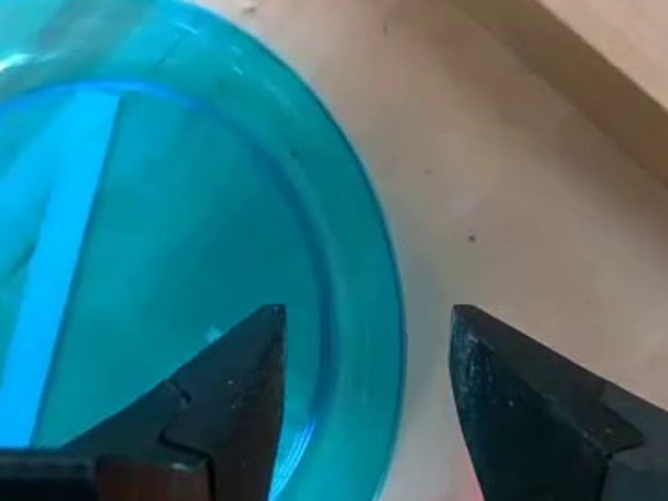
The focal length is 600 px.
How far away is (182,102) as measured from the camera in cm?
13.6

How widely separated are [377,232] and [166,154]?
0.05 meters

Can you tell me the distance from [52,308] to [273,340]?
0.08 metres

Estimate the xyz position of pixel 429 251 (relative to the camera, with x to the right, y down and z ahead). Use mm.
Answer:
(20, 0, 130)

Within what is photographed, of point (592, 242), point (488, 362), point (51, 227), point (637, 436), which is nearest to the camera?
point (637, 436)

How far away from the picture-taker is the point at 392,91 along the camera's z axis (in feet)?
0.43

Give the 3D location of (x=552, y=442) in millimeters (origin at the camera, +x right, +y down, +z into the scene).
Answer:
(25, 22, 70)

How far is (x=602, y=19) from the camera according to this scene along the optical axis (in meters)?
0.10

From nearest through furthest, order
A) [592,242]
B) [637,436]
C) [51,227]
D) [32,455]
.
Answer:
[32,455], [637,436], [592,242], [51,227]

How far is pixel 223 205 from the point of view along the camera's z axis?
0.443 feet

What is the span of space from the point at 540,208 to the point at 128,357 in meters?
0.10

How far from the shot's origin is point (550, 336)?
0.412 ft

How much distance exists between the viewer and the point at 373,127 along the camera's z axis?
132 mm

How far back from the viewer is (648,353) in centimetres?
12.2

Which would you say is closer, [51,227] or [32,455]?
[32,455]

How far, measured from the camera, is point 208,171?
13.6cm

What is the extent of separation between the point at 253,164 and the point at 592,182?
2.83 inches

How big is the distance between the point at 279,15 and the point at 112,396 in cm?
9.7

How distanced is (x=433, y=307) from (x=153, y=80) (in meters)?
0.08

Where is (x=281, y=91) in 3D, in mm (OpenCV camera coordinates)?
(-12, -35, 131)

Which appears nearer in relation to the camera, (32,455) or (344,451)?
(32,455)

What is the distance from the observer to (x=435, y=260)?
0.425 feet

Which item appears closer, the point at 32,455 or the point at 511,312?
the point at 32,455
